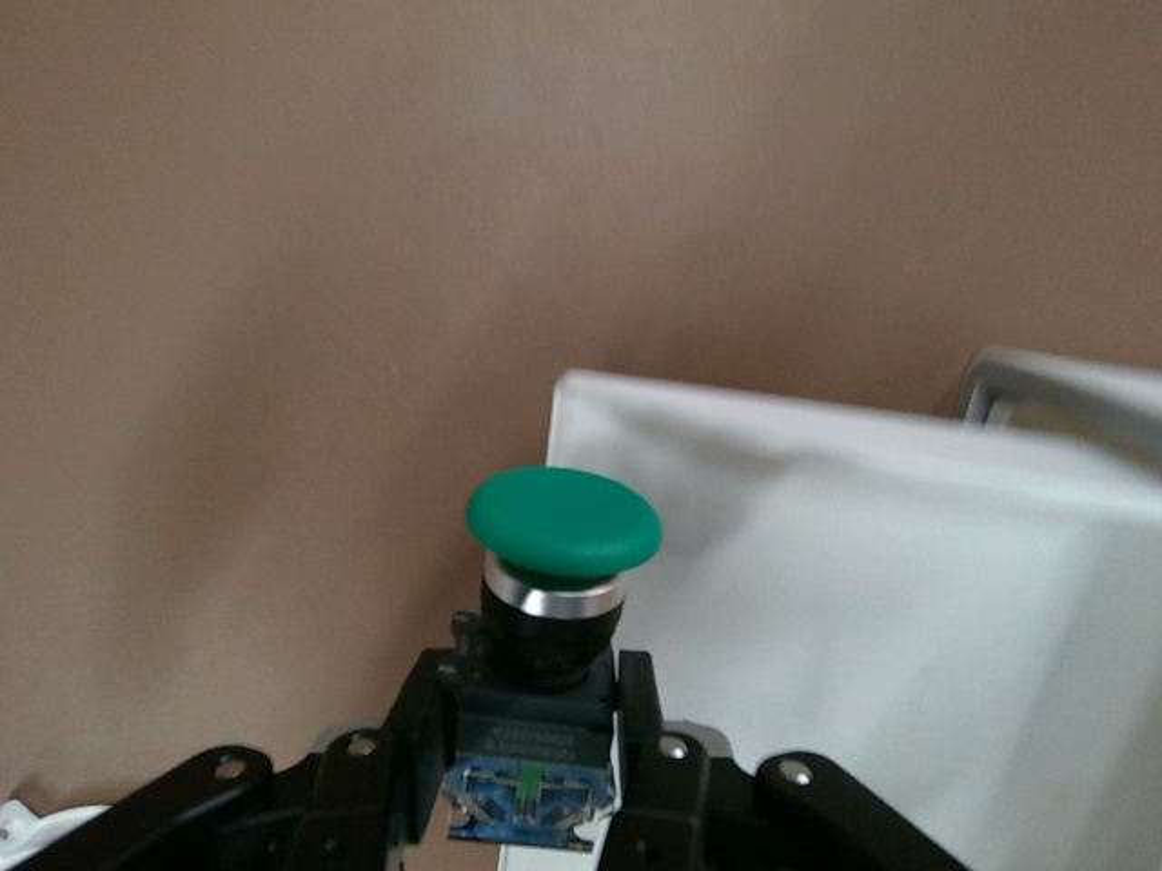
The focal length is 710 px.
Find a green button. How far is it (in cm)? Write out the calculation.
Position in the image: (567, 527)
Endpoints: (469, 528), (659, 528)
Size in the image = 659 - 469 = 190 px
Physical size ~ 3.7 cm
Distance = focal length * physical size / size in the image = 710 * 3.7 / 190 = 13.8 cm
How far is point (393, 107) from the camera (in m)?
0.256
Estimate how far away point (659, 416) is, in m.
0.202
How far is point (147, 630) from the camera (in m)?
0.330
